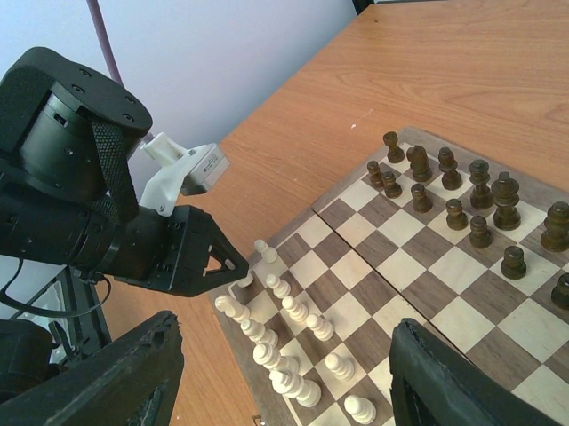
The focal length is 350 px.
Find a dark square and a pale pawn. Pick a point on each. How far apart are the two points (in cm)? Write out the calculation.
Dark square: at (368, 343), depth ≈ 26.1 cm
Pale pawn: at (360, 407), depth ≈ 21.7 cm
Offset across the image ≈ 2.8 cm
Depth offset = 26.1 − 21.7 = 4.4 cm
Straight-line distance = √(offset across the image² + depth offset²) = √(2.8² + 4.4²) = 5.2 cm
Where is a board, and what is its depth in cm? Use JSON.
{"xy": [370, 262], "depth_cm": 30.1}
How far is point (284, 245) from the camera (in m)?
0.360
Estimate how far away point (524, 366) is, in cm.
20.8
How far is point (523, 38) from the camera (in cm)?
41.8
